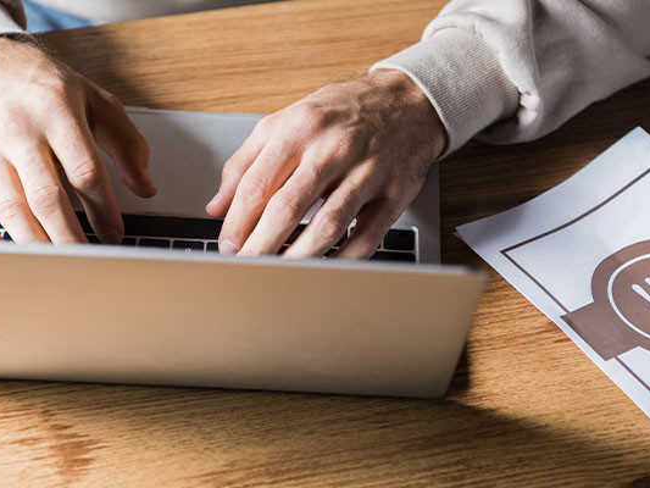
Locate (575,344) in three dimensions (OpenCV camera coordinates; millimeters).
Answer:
(204, 82, 624)

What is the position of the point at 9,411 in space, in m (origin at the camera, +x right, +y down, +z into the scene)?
(-0.23, 0.12, 0.57)

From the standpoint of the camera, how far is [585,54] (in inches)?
29.4

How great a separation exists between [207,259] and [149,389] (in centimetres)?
21

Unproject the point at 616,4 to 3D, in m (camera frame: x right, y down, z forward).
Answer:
(0.28, -0.23, 0.75)

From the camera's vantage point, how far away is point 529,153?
0.75 m

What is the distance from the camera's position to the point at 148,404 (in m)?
0.58

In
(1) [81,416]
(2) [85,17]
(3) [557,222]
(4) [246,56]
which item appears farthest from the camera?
(2) [85,17]

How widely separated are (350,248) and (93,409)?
0.23 metres

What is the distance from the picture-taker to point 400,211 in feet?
2.18

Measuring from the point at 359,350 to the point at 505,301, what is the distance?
0.18 m

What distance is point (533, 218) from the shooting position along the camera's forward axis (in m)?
0.70

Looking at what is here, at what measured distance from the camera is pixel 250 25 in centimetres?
84

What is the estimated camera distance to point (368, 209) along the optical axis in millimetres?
662

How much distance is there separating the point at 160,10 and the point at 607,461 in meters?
0.74

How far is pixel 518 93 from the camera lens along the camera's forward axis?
741mm

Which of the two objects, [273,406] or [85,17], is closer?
[273,406]

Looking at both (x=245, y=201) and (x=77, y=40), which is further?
(x=77, y=40)

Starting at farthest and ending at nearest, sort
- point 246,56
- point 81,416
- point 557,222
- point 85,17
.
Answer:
point 85,17 > point 246,56 > point 557,222 > point 81,416

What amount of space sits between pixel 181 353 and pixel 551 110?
43 cm

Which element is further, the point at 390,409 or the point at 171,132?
the point at 171,132

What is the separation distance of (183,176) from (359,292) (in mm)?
302

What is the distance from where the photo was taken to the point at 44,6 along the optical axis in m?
0.99
